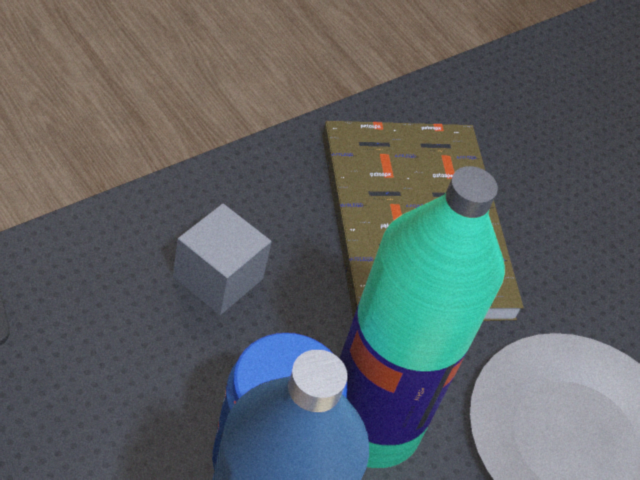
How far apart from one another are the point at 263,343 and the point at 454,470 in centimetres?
22.3

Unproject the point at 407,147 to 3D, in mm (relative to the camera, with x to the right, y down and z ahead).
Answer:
(88, -93, 1135)

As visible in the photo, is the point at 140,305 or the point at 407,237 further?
the point at 140,305

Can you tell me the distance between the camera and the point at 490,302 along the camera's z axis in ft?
2.529

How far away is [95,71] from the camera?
7.212 feet

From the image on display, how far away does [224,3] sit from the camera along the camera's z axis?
2.386 meters

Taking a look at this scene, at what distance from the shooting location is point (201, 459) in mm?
909

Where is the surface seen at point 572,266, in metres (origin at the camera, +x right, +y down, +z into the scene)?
(0.247, 0.026, 1.104)

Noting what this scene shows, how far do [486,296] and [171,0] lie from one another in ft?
5.720

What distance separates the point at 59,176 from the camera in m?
2.024

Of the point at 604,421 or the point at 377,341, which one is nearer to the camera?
the point at 377,341

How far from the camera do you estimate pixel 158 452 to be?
2.973 feet

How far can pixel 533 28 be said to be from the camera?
4.328ft

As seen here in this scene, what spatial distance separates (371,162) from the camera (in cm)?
111.3

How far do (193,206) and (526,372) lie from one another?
34.4cm

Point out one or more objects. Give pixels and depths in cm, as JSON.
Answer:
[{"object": "cube", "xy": [221, 258], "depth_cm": 96.3}]

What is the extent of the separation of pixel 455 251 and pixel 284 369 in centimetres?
16.8

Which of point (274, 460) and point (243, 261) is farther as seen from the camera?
point (243, 261)
